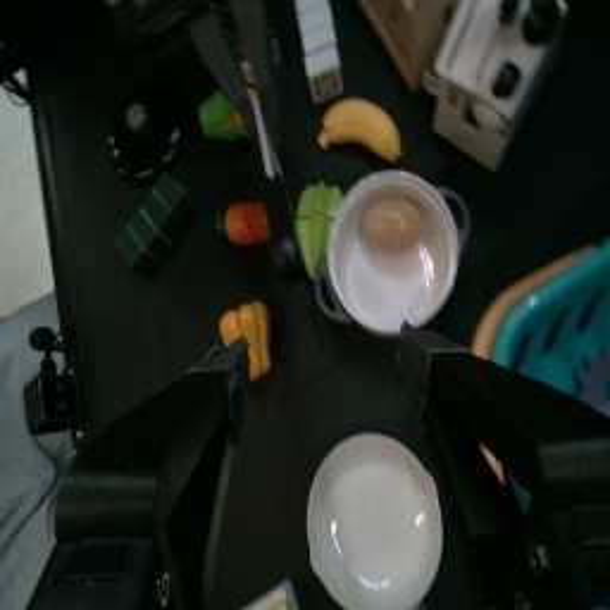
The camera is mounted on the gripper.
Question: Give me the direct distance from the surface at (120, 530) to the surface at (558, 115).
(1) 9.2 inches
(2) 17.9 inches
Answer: 2

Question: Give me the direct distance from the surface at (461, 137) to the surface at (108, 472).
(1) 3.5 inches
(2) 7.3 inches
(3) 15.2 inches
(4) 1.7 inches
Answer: 3

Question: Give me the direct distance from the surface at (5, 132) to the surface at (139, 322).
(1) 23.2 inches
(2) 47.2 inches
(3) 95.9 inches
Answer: 2

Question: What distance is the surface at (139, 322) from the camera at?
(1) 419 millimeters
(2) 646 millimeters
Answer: 1

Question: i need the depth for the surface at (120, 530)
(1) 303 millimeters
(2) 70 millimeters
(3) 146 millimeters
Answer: 2

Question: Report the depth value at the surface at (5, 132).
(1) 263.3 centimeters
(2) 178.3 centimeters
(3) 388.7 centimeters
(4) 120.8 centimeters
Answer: 4

